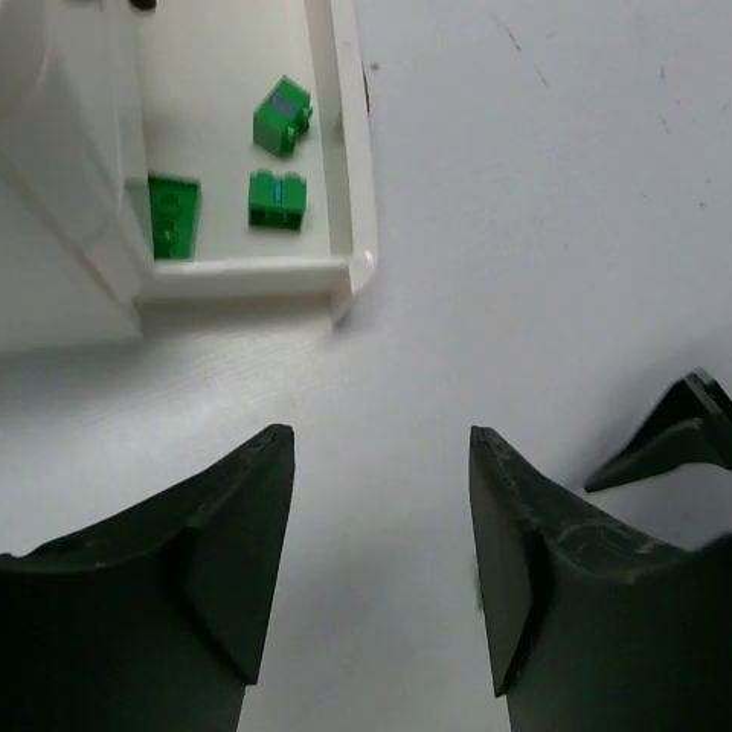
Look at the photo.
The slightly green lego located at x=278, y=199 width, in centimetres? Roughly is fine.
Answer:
3
